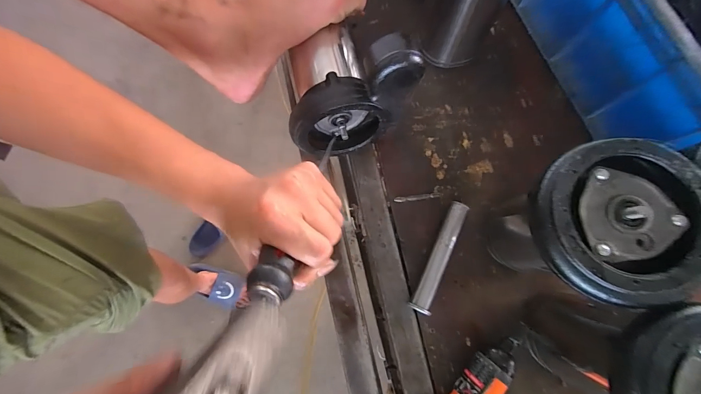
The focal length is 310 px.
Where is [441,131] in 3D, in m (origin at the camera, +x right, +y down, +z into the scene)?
(0.126, -0.091, 0.431)

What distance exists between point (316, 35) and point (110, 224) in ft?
1.447

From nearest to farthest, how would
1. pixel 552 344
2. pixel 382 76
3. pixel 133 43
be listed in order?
pixel 382 76, pixel 552 344, pixel 133 43

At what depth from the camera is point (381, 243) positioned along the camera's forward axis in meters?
0.403

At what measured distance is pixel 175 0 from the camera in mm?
286

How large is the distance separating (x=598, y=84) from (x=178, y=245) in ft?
4.470

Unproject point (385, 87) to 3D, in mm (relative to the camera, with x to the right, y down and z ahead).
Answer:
(34, -107, 306)

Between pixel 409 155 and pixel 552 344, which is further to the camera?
pixel 409 155

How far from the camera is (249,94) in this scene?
384 mm

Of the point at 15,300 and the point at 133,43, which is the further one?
the point at 133,43

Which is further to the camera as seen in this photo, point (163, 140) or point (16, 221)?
point (16, 221)

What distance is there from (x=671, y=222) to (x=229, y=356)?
0.300 meters

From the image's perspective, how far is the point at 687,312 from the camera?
0.688ft

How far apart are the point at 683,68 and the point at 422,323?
370mm

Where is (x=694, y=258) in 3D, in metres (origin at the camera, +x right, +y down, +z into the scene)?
(0.232, 0.041, 0.211)

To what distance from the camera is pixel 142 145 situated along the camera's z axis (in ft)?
0.830

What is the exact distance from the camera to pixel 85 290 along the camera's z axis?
43.6 cm

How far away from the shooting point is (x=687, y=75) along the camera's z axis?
0.980 ft

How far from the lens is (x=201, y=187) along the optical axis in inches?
10.07

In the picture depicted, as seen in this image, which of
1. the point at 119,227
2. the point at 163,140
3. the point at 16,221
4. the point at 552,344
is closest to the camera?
the point at 163,140

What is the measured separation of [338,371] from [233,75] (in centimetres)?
107.7

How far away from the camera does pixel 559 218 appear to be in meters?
0.221

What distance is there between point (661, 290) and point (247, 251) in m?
0.285
